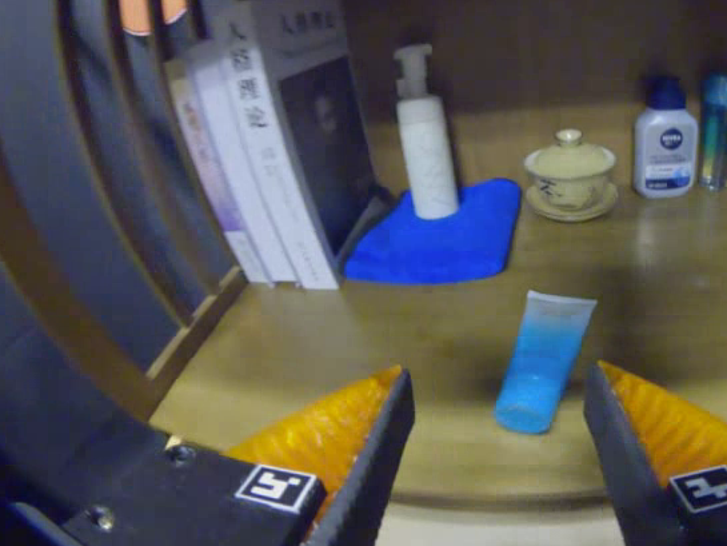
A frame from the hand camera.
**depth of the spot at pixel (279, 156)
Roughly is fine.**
About 30 cm from the camera.

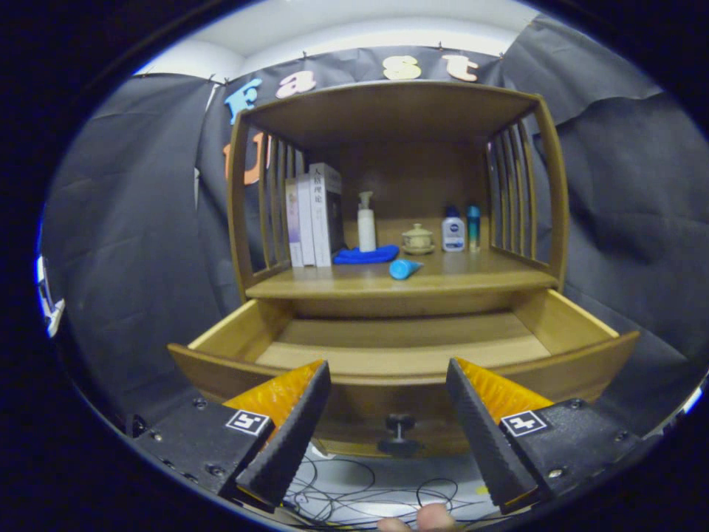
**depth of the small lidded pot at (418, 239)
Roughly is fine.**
About 57 cm from the camera.

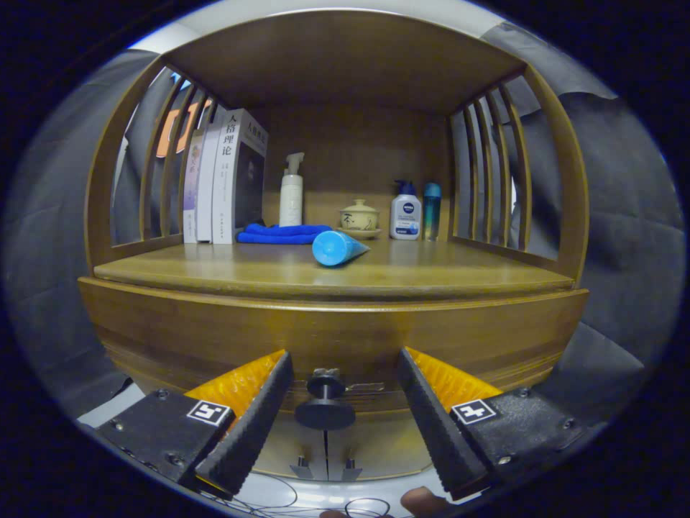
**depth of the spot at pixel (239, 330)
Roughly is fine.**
About 13 cm from the camera.

